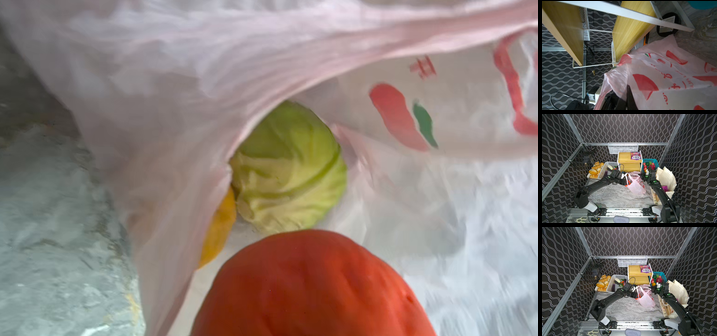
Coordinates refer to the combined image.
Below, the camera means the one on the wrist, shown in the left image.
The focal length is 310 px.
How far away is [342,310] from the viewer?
0.066 m

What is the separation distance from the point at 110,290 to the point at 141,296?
19 millimetres

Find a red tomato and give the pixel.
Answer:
(310, 328)

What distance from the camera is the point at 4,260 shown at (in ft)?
0.669

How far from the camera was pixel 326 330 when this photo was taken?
0.214ft

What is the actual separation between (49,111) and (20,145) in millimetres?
25

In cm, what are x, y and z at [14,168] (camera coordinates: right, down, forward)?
(-15.1, 0.2, 21.3)

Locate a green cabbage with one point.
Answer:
(290, 170)

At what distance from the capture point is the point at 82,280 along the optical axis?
0.218 meters

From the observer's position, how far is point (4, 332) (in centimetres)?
19.9

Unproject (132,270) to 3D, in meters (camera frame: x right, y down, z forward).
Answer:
(-0.094, 0.068, 0.232)

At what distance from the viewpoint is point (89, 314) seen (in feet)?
0.713

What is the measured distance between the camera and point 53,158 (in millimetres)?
222

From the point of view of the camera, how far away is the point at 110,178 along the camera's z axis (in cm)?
23.3
